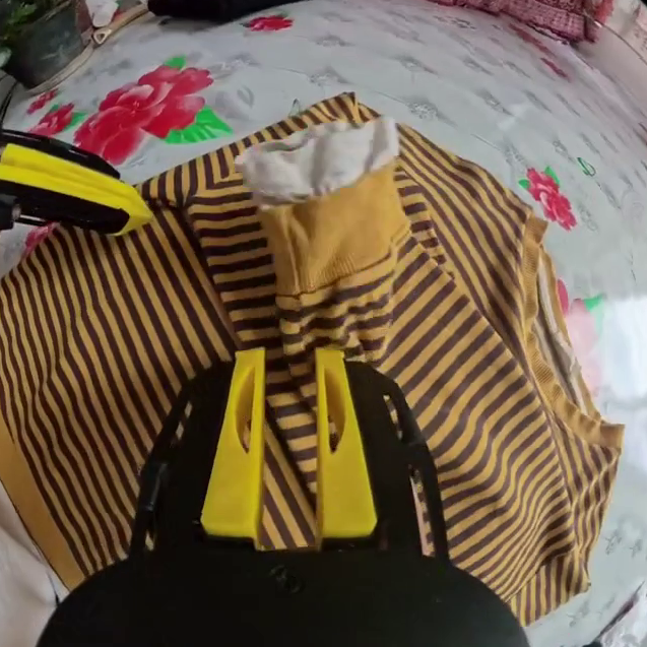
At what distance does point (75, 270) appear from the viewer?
0.18 m

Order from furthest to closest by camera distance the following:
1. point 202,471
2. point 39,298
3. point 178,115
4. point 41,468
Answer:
point 178,115 → point 39,298 → point 41,468 → point 202,471

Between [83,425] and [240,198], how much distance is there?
7.99 inches

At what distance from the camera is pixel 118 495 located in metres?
0.14

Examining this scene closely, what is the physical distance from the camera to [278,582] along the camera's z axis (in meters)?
0.04

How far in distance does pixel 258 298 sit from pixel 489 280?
0.549ft

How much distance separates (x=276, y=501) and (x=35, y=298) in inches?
10.40

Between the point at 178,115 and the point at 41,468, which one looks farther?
the point at 178,115

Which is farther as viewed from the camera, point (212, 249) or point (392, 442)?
point (212, 249)

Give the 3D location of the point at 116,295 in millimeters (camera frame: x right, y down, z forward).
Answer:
(-153, -26, 175)

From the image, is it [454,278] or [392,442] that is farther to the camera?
[454,278]

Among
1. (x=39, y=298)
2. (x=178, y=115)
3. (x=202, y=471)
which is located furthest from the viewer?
(x=178, y=115)

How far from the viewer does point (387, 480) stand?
66 mm

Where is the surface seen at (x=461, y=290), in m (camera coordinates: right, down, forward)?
(0.097, -0.024, 0.189)

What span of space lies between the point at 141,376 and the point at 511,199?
12.97 inches

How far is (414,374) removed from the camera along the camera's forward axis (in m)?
0.17

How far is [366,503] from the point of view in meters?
0.06

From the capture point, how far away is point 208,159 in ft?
0.67

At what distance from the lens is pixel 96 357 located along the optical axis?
0.16m

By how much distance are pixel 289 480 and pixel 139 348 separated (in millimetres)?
134

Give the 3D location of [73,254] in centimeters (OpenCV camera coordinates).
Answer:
(-21.0, -6.8, 18.0)

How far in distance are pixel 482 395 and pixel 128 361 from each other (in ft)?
0.81

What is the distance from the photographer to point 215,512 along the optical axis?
0.176 feet
